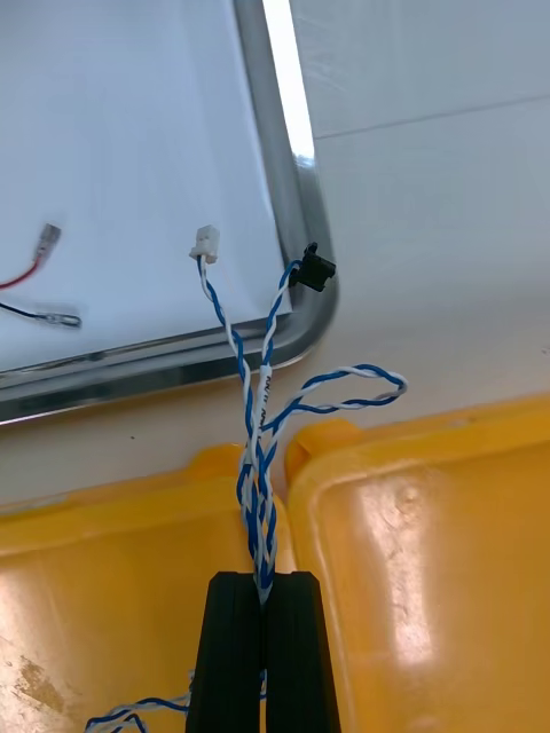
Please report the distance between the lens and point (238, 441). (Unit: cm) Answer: It's about 26.8 centimetres away.
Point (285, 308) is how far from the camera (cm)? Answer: I'd say 24.7 centimetres.
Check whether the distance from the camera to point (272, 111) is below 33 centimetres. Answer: yes
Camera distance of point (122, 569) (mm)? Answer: 275 millimetres, roughly.
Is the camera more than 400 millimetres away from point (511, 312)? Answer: no
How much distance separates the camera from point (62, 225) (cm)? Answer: Roughly 24.0 centimetres.
